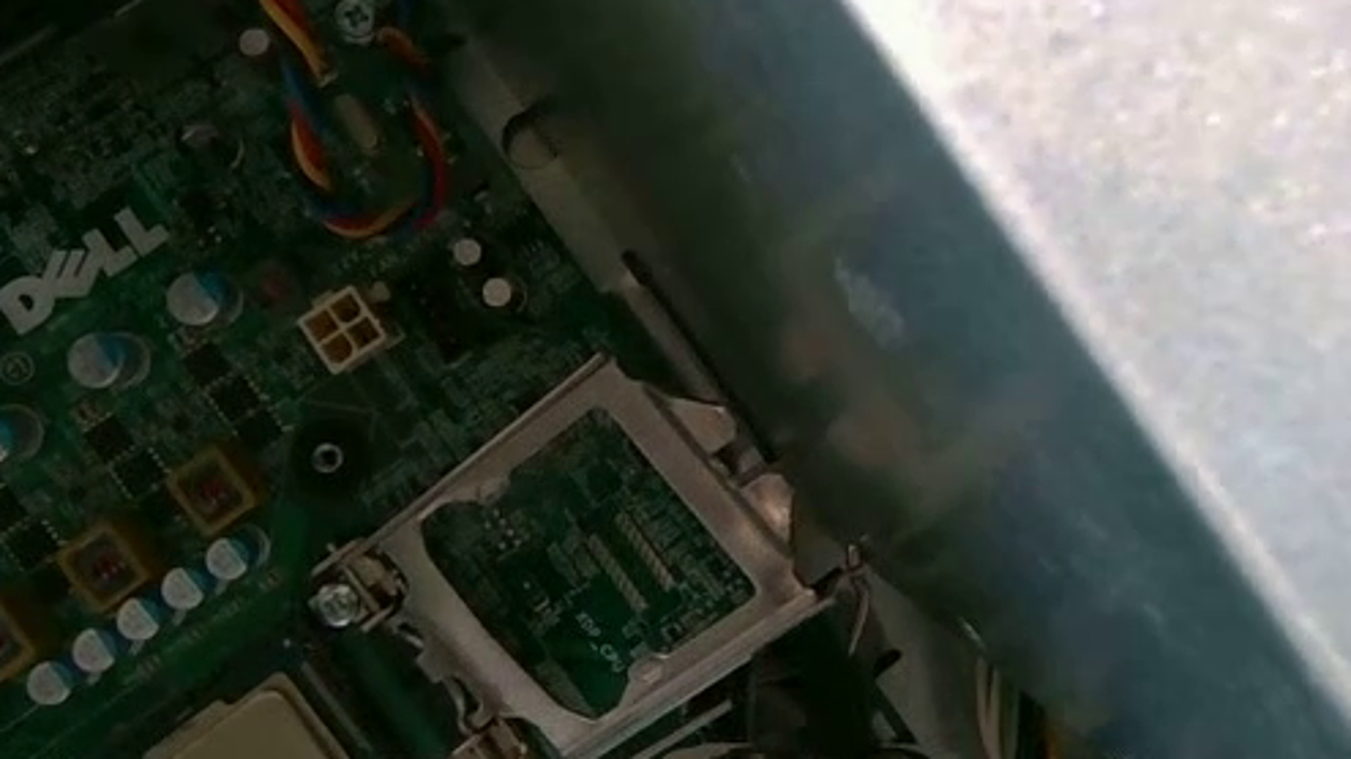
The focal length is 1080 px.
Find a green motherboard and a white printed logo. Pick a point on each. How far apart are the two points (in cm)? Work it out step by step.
Green motherboard: at (94, 547), depth ≈ 16.1 cm
White printed logo: at (25, 298), depth ≈ 16.7 cm
Gap across the image ≈ 4.0 cm
Depth gap = 16.7 - 16.1 = 0.6 cm
Total distance = sqrt(gap across the image^2 + depth gap^2) = sqrt(4.0^2 + 0.6^2) = 4.0 cm
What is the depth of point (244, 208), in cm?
17.3
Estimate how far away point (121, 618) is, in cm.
15.8
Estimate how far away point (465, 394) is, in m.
0.176
